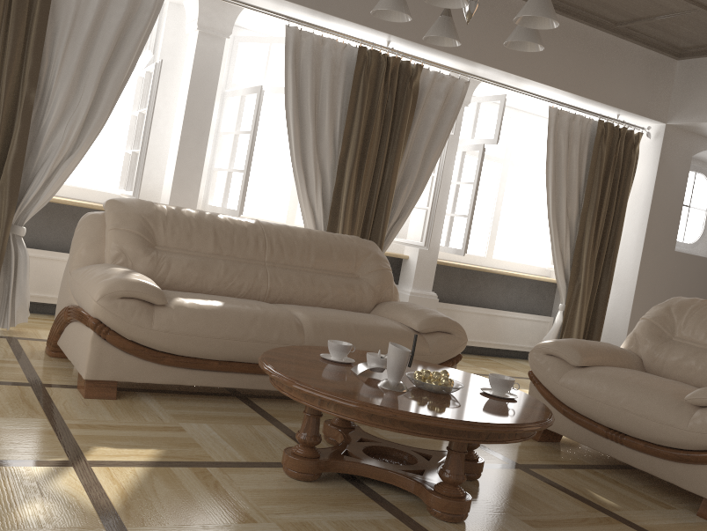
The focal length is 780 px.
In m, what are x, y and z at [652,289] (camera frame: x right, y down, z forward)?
(2.63, 0.21, 7.01)

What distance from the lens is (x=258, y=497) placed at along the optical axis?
2.65 metres

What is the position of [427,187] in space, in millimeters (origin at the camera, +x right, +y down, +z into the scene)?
(601, -636, 6346)

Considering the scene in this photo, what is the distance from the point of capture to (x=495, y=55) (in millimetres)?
5806

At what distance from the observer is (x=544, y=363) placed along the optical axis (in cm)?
423

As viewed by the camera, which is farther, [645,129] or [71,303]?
[645,129]

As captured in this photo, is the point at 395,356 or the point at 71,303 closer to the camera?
the point at 395,356

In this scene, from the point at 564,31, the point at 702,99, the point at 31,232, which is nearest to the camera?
the point at 31,232

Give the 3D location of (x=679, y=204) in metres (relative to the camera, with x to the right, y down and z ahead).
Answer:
(2.88, -0.54, 7.04)

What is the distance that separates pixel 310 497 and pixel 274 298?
1787 mm

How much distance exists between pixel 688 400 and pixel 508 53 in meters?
3.21

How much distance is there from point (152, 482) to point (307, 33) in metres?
3.47

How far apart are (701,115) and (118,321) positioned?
206 inches

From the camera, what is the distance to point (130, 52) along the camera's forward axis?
15.1ft

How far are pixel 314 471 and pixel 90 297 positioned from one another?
1331 mm

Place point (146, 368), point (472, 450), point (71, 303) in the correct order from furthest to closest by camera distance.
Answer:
point (71, 303)
point (146, 368)
point (472, 450)

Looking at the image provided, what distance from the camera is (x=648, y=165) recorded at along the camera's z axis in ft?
22.7

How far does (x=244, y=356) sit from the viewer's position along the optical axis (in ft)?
12.3

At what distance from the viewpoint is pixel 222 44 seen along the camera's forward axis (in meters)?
5.28

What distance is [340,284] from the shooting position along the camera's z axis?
15.1ft

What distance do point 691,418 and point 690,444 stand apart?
4.3 inches

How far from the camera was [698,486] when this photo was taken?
3.45m

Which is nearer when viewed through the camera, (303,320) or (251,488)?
(251,488)
